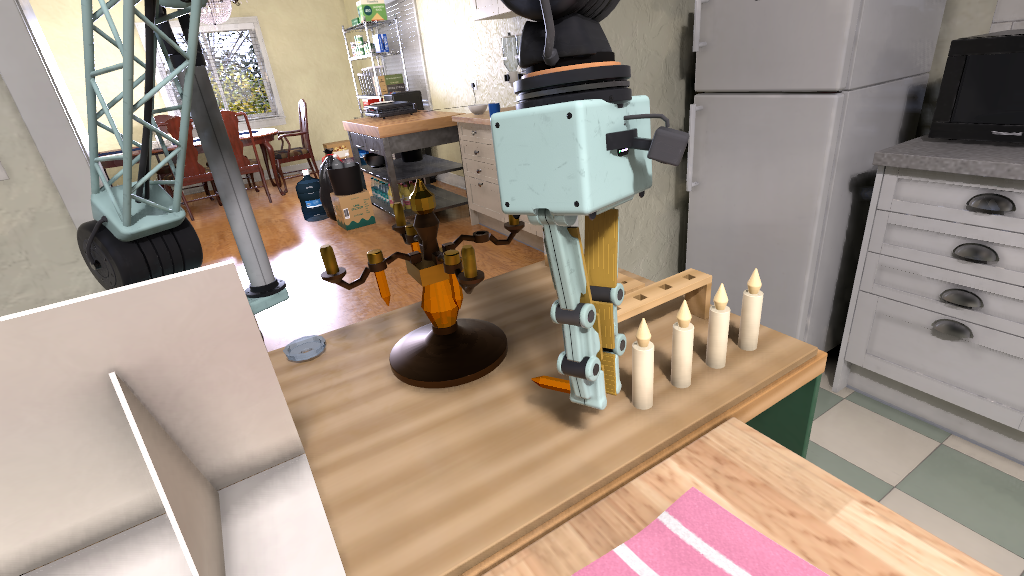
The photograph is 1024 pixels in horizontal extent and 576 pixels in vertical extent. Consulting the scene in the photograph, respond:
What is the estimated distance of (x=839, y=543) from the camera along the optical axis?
390mm

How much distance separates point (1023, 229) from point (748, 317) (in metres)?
1.29

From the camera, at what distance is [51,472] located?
1.141ft

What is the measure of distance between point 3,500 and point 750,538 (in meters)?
0.55

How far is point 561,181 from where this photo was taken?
351 mm

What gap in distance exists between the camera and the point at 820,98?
5.186ft

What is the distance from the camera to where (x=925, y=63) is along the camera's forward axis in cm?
176.0

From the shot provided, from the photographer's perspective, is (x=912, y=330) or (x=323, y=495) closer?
(x=323, y=495)

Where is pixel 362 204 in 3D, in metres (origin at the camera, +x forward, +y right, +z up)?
(4.554, -1.368, 0.764)

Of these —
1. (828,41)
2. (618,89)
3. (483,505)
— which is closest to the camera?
(618,89)

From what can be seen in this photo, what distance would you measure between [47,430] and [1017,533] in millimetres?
2009

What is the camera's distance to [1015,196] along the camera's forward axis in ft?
4.30

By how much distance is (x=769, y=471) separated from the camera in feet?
1.51

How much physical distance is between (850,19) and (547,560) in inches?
68.67

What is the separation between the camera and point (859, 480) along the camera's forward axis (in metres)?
1.53

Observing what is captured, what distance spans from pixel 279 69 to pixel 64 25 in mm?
2300

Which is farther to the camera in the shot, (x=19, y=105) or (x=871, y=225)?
(x=871, y=225)

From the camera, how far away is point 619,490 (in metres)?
0.46

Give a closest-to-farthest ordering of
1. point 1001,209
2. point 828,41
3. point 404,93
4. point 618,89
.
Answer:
point 618,89
point 1001,209
point 828,41
point 404,93

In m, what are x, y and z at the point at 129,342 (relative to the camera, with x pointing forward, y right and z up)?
(0.299, -0.230, -0.033)

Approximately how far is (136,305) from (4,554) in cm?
29.0

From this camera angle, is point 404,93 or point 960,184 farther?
point 404,93

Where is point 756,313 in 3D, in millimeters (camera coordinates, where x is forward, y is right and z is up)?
(594, 292, -30)
